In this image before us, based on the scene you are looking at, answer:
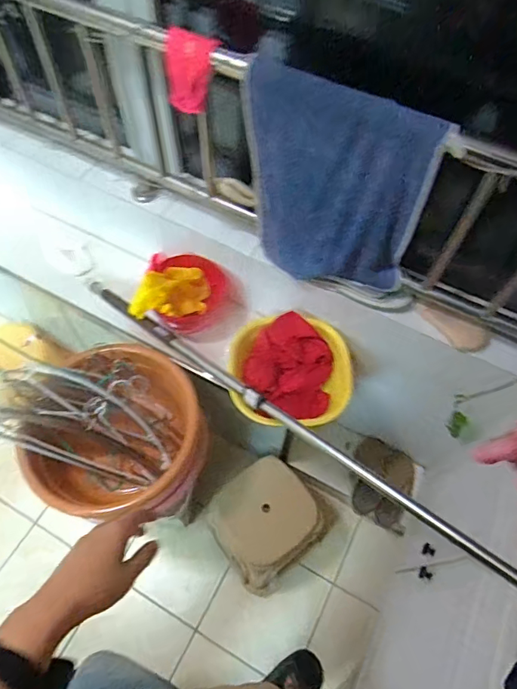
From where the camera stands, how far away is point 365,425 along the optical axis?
4.599 feet

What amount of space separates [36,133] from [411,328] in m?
1.041

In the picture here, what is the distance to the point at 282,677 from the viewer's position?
1.221m

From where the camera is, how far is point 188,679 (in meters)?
1.257

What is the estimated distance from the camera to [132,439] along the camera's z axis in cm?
105.1

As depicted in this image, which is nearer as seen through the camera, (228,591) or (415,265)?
(415,265)

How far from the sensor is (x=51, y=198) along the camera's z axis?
1.283 metres

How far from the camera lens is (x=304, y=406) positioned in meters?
1.093

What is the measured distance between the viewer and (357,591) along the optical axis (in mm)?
1352

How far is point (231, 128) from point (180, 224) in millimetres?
251

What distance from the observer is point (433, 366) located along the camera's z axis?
1070mm

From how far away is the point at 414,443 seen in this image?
1.279 meters

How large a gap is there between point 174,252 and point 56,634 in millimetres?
927

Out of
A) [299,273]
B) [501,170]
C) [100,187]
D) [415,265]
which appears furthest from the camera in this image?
[100,187]

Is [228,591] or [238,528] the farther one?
[228,591]

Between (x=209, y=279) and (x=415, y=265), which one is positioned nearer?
(x=415, y=265)

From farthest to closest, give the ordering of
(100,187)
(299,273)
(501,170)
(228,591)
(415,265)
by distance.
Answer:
(228,591), (100,187), (299,273), (415,265), (501,170)

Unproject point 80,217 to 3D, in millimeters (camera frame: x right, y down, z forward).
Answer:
(-485, -348, 1264)

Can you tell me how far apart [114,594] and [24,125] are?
1167 millimetres

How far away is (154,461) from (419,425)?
68.5 centimetres

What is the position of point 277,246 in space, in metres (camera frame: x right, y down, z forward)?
(0.042, -0.209, 0.990)

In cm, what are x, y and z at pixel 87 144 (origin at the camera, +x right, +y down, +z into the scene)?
(-40.9, -47.9, 110.6)

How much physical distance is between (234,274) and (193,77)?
48.1cm
